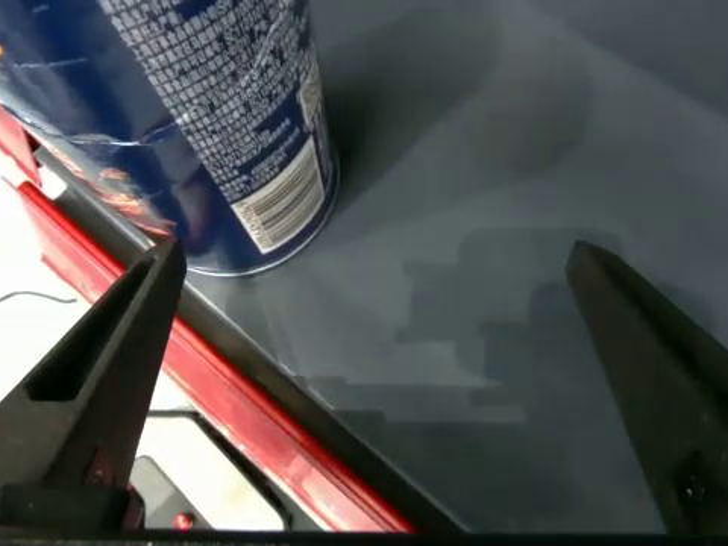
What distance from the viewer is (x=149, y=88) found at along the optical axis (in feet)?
0.247

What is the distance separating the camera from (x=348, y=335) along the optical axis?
5.76 inches

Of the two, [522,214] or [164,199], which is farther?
[522,214]

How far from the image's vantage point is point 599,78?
0.174m

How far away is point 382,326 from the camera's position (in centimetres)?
14.7

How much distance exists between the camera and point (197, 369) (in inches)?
5.94

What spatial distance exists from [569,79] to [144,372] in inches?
6.35

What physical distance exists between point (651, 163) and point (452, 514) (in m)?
0.124

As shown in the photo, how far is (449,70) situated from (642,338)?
4.62 inches

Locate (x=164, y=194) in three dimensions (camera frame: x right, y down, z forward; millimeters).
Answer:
(-42, -16, 103)

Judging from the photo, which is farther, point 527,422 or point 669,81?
point 669,81

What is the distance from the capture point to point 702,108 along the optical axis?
17.0cm

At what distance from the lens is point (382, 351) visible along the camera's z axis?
0.476 feet

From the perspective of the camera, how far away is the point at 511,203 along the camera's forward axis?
0.160 metres

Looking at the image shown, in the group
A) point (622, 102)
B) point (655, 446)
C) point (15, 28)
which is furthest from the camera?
point (622, 102)

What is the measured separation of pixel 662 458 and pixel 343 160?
0.118 m

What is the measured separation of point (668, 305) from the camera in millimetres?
99

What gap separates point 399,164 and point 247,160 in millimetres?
73

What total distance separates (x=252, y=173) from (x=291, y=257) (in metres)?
0.050

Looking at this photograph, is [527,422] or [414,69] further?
[414,69]

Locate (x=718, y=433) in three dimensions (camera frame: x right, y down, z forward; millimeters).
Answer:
(52, 24, 77)

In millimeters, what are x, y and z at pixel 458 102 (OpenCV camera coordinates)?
(32, -58, 172)

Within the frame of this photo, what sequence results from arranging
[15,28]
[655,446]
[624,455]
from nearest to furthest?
[15,28] < [655,446] < [624,455]
